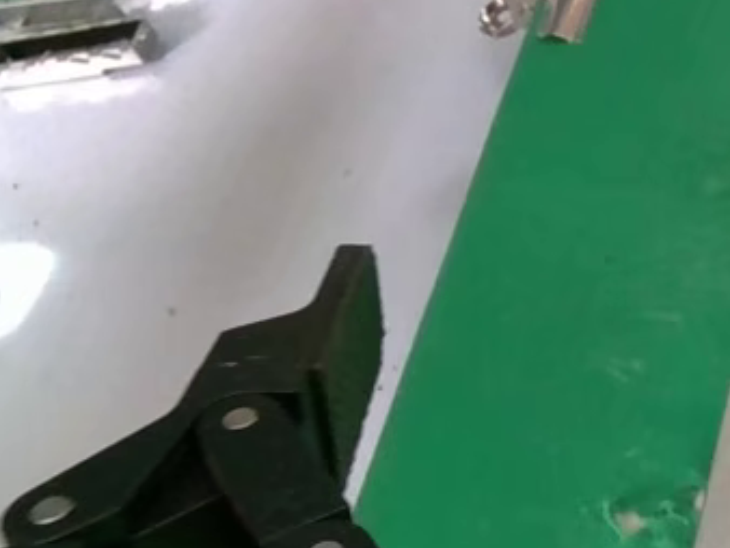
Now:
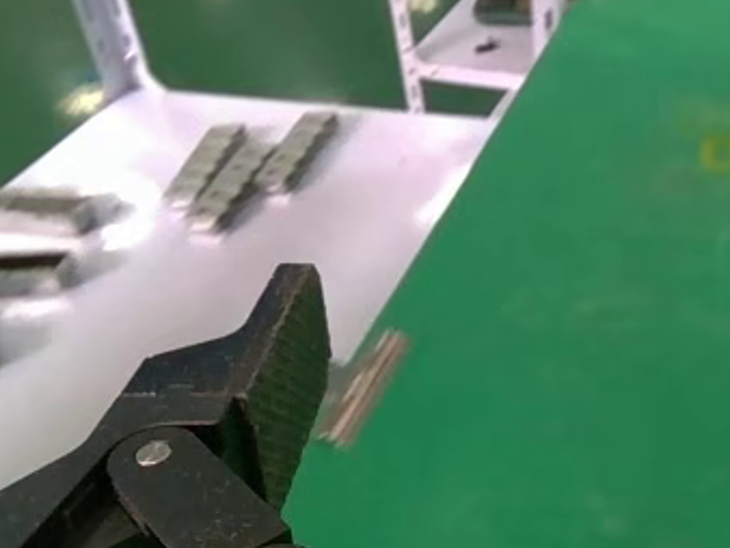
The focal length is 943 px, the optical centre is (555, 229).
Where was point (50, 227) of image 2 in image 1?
out of view
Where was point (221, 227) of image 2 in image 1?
out of view
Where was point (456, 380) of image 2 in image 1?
out of view
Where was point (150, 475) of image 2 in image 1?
on the gripper
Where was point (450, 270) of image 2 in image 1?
out of view
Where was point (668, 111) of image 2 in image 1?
out of view
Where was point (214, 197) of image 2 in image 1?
out of view
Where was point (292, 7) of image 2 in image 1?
out of view
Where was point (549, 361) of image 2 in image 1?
out of view
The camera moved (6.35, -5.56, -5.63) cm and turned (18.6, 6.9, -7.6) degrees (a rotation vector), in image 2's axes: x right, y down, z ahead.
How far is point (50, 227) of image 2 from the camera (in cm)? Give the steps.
Same point in image 1: out of view, so can't triangulate
Depth by eye ~ 82.8 cm
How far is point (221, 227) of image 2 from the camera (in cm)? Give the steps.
Same point in image 1: out of view, so can't triangulate
Depth by eye ~ 82.1 cm
